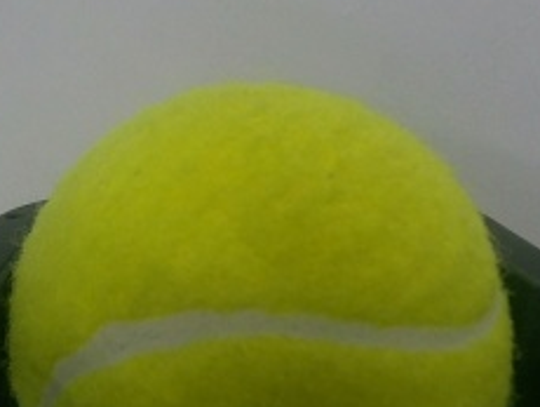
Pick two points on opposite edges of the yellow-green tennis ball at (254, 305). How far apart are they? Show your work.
Physical size ≈ 6.7 cm
Edge pixels: (12, 305), (505, 305)
Size in the image = 505 − 12 = 493 px
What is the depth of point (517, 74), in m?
0.114
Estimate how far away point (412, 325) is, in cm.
5.9
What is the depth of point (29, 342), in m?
0.066
